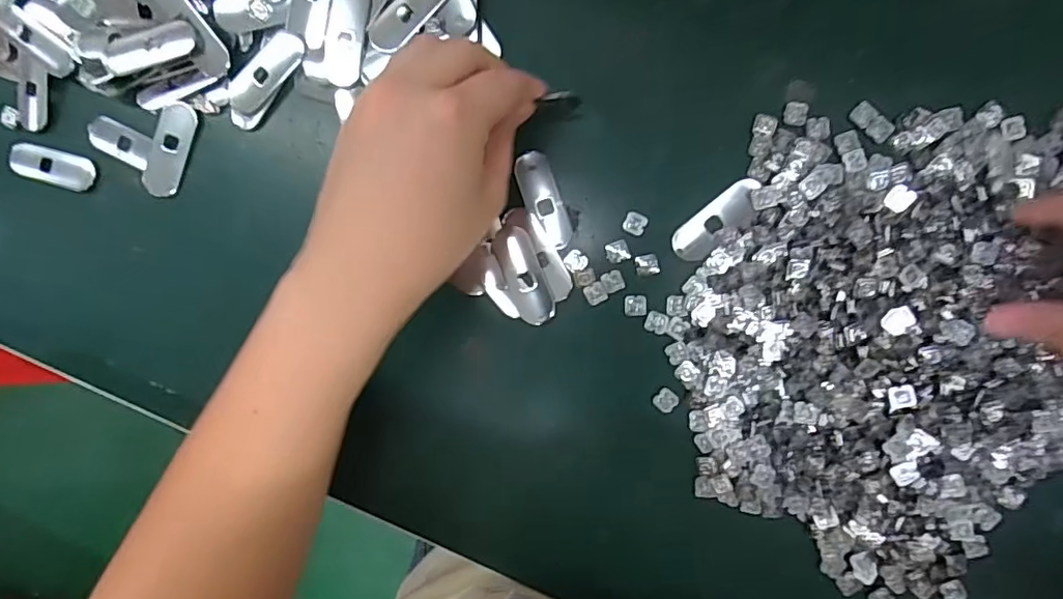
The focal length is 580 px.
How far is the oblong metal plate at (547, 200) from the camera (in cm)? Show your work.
Edges: (524, 153), (561, 250)
Physical size ≈ 5.2 cm
Size in pixels = √((561 - 524)² + (250 - 153)²) = 104 px
Distance = focal length · physical size / size in pixels = 580 · 5.2 / 104 = 29.0 cm
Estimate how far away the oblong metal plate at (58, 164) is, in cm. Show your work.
Edges: (8, 156), (96, 179)
Physical size ≈ 5.1 cm
Size in pixels = √((96 - 8)² + (179 - 156)²) = 91 px
Distance = focal length · physical size / size in pixels = 580 · 5.1 / 91 = 32.5 cm
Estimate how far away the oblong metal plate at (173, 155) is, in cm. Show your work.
Edges: (183, 102), (155, 197)
Physical size ≈ 5.3 cm
Size in pixels = √((183 - 155)² + (197 - 102)²) = 99 px
Distance = focal length · physical size / size in pixels = 580 · 5.3 / 99 = 31.1 cm
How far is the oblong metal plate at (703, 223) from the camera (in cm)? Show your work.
Edges: (675, 254), (761, 185)
Physical size ≈ 5.4 cm
Size in pixels = √((761 - 675)² + (254 - 185)²) = 110 px
Distance = focal length · physical size / size in pixels = 580 · 5.4 / 110 = 28.5 cm
